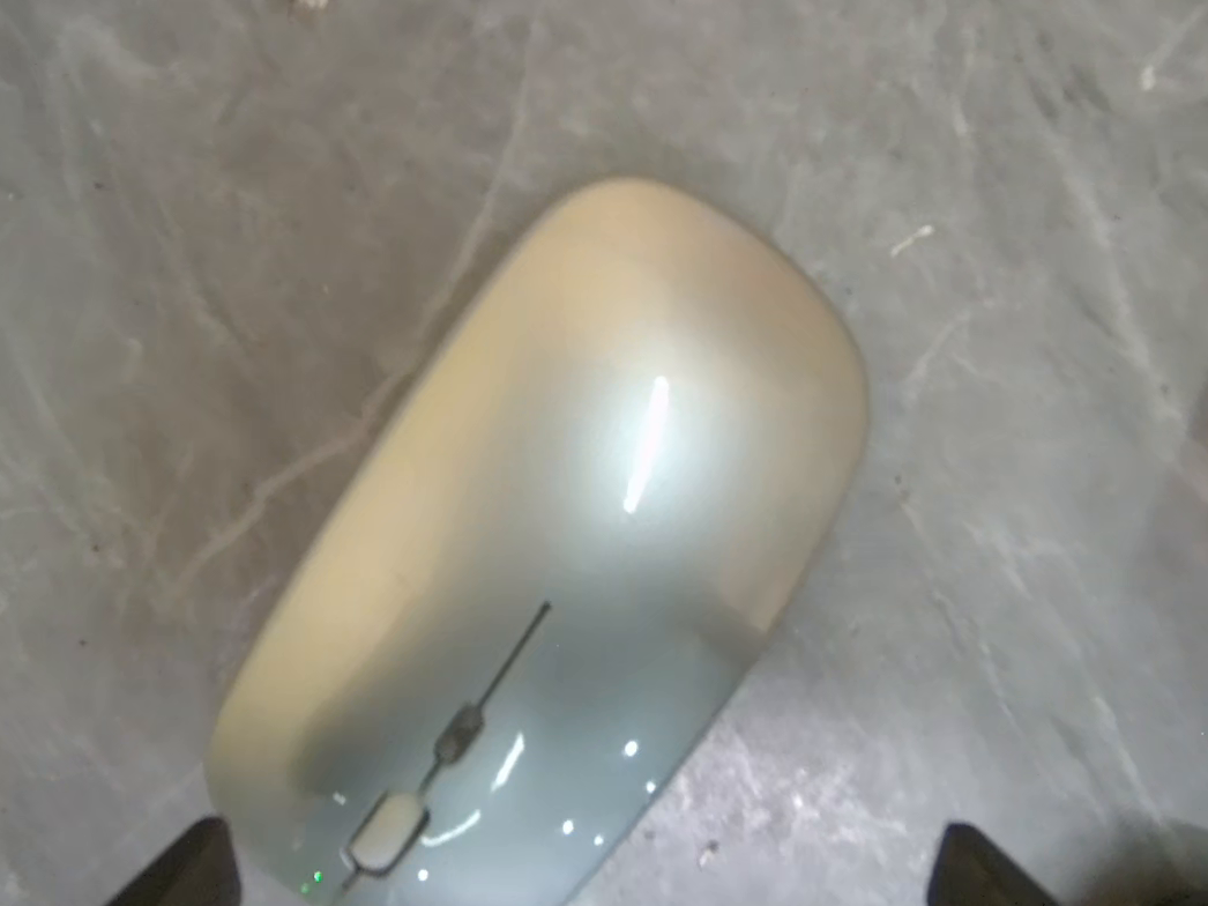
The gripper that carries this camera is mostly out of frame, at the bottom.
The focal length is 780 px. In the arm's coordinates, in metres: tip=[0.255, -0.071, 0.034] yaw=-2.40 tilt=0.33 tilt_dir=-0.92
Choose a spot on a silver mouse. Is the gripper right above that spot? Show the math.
Silver mouse: at (513, 638)
Spot straight below the gripper: (565, 822)
Offset right in the picture ≈ -0.006 m
Offset up in the picture ≈ 0.025 m
Picture right, in the arm's axes = (cos(yaw), sin(yaw)) = (cos(-2.40), sin(-2.40)) = (-0.737, -0.675)
Picture up, in the arm's axes = (-sin(yaw), cos(yaw)) = (0.675, -0.737)
Move = offset right × picture right + offset up × picture up = -0.006 × (-0.737, -0.675) + 0.025 × (0.675, -0.737) = (0.021, -0.014) m
Target = tip + move = (0.255, -0.071) + (0.021, -0.014) = (0.276, -0.085) m
Distance to move = √(0.021² + (-0.014)²) = 0.025 m
Lined up (within 0.02 m)? 0.025 ≥ 0.02, so no
